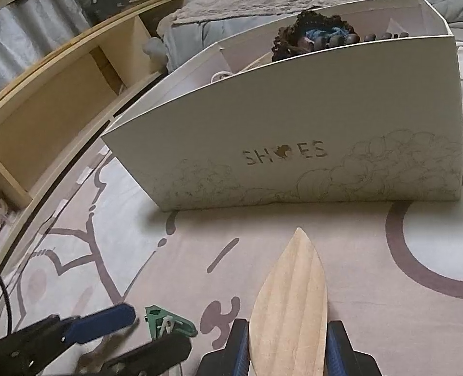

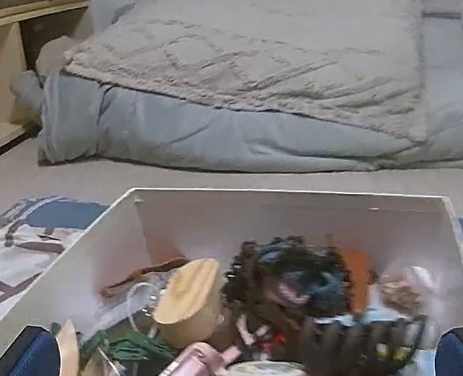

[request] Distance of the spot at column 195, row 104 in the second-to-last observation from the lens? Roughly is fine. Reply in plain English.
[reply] Looks like 204 mm.
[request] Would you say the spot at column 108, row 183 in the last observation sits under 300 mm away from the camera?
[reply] No.
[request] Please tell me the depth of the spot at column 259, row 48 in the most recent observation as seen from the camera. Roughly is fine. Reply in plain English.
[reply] Its depth is about 805 mm.
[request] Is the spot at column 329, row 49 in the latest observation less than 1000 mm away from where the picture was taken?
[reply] Yes.
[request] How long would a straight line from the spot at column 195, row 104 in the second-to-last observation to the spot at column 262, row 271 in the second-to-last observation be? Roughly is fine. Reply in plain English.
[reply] They're about 124 mm apart.
